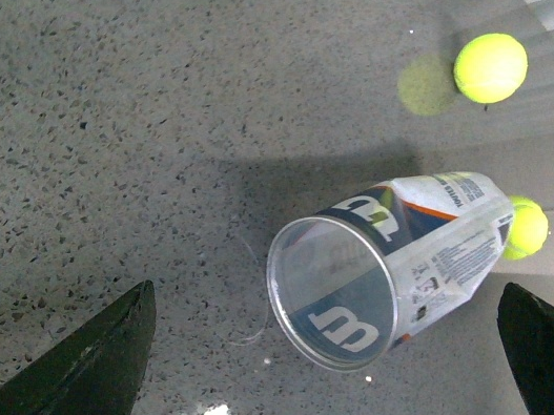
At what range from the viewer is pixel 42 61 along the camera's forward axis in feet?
0.49

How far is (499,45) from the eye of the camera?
401 mm

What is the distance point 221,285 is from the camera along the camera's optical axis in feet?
0.65

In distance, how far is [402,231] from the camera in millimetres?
212

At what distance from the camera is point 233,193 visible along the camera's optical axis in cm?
20.8

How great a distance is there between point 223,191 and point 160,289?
0.06 metres

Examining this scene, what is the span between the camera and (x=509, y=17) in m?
0.63

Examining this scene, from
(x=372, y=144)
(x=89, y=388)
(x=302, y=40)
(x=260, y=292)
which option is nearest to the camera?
(x=89, y=388)

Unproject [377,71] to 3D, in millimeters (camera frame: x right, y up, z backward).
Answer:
(78, 105, -324)

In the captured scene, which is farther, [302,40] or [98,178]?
[302,40]

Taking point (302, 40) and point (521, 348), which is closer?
point (521, 348)

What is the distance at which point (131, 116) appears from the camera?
17.2cm

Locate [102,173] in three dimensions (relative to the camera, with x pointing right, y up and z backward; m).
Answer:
(-0.067, 0.013, -0.161)

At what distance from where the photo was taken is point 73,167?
15.4 centimetres

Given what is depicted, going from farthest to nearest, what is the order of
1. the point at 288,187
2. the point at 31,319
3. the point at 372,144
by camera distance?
1. the point at 372,144
2. the point at 288,187
3. the point at 31,319

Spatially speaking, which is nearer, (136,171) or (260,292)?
(136,171)

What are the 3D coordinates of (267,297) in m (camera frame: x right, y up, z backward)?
(-0.005, -0.047, -0.219)

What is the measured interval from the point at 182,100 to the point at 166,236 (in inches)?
2.45

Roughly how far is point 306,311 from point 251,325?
0.04m

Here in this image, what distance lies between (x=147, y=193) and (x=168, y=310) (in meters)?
0.05

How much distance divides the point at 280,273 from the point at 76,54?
0.449 ft

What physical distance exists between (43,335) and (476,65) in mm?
423

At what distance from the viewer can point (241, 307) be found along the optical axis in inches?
8.10
